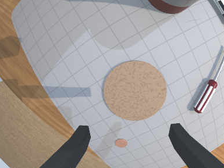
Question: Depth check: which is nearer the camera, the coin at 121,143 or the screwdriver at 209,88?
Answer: The screwdriver.

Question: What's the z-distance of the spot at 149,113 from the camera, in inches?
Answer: 7.0 in.

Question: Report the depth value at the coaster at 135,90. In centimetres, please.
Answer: 17.3 cm.

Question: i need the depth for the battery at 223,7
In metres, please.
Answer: 0.103 m.

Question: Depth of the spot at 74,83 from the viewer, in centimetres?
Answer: 18.8 cm.

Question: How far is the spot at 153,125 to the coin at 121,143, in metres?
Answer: 0.067 m.

